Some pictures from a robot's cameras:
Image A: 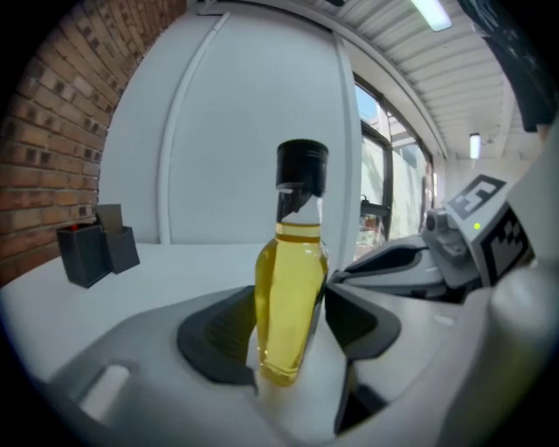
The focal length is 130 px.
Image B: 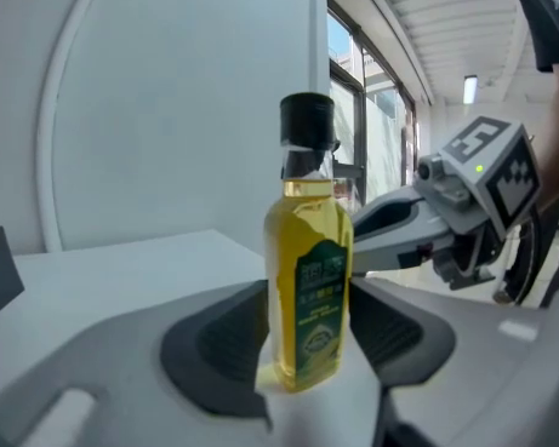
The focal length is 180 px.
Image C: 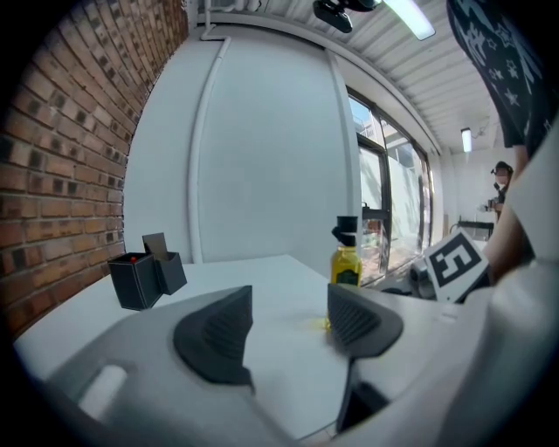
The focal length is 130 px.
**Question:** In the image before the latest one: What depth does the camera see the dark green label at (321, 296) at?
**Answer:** Roughly 112 mm.

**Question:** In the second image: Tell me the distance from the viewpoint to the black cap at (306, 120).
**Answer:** That's 94 mm.

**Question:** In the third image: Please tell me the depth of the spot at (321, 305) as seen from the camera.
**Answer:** About 268 mm from the camera.

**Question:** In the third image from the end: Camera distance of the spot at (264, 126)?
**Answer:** 498 mm, roughly.

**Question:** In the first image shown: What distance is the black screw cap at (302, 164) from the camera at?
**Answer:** Around 85 mm.

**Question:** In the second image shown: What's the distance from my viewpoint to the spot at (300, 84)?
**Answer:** It's 619 mm away.

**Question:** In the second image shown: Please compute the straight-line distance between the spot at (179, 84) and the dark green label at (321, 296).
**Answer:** About 591 mm.

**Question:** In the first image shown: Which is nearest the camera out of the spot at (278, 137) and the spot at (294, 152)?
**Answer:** Pretty sure it's the spot at (294, 152).

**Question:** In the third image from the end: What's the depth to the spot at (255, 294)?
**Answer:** 100 mm, roughly.

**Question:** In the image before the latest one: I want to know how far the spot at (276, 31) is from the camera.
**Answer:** Around 483 mm.

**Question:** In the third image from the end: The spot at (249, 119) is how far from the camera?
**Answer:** Its depth is about 472 mm.

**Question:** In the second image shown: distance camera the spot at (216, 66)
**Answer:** Approximately 424 mm.

